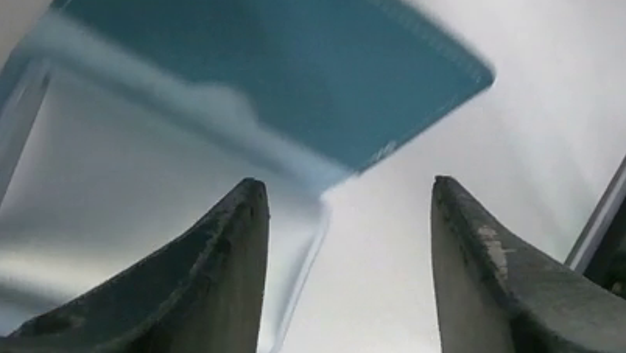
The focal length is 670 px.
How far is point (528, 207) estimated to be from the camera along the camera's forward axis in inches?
12.24

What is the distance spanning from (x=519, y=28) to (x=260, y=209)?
219mm

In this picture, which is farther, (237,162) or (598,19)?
(598,19)

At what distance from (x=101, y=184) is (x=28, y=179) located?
18 mm

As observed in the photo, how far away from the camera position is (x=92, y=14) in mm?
166

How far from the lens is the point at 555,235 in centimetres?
32.4

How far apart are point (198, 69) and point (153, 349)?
0.123 meters

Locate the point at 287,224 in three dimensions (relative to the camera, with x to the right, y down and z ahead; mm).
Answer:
(-8, 15, 215)

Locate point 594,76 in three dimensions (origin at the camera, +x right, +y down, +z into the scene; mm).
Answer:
(149, -52, 343)

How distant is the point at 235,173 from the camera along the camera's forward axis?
0.669ft

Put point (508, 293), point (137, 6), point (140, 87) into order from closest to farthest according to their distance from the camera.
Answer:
point (508, 293) → point (137, 6) → point (140, 87)

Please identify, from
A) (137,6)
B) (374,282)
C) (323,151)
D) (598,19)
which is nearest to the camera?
(137,6)

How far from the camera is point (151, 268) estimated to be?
0.323ft

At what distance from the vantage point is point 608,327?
0.070m

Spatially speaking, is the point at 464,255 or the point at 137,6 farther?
the point at 137,6

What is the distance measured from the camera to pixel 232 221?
0.116 m

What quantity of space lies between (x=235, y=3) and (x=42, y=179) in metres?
0.066

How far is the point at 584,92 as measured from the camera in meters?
0.338

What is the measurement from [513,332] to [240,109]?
0.438ft

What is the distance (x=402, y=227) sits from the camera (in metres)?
0.264

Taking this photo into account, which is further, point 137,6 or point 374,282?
point 374,282

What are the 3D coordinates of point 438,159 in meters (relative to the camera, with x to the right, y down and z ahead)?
(0.052, -0.007, 0.274)
